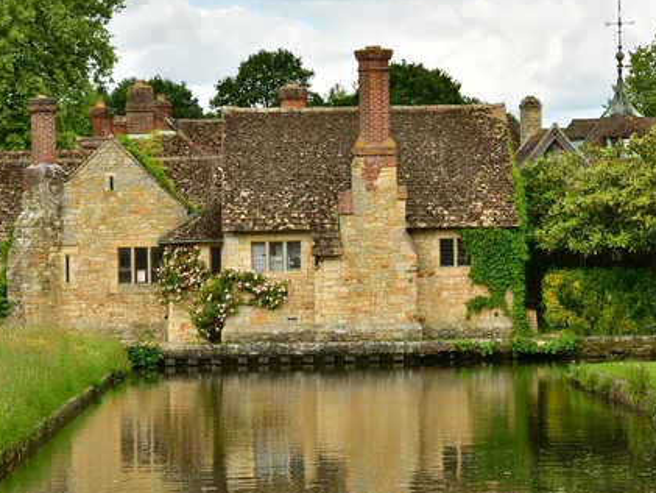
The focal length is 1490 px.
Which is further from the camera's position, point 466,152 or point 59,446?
point 466,152

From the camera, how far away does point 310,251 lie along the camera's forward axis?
45894mm

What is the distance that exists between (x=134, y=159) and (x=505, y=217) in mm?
11951

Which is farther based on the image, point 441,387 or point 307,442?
point 441,387

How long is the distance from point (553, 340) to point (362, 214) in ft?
23.2

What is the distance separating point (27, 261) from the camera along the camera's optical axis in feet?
154

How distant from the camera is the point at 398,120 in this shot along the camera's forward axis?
49.1 meters

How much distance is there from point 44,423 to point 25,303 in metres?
21.5

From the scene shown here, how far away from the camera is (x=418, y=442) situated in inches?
968

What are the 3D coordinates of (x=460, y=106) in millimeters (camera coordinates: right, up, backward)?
(4470, 4706, -50198)

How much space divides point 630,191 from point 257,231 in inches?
443

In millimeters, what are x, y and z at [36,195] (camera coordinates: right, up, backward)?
(-9225, 1603, -47353)

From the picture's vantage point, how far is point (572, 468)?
70.4 ft

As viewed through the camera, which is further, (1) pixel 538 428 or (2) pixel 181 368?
(2) pixel 181 368

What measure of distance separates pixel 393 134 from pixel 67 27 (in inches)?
745

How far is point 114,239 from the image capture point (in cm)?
4783

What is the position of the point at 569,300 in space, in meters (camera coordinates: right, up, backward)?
(7.35, -1.64, -45.20)

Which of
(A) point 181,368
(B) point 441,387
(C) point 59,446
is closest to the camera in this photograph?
(C) point 59,446

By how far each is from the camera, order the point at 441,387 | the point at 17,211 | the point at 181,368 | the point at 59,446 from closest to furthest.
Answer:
the point at 59,446 → the point at 441,387 → the point at 181,368 → the point at 17,211

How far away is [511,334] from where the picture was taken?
147ft

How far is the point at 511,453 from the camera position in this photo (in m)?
23.2

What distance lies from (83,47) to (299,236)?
2143 cm

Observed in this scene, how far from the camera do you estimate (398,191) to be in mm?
45102
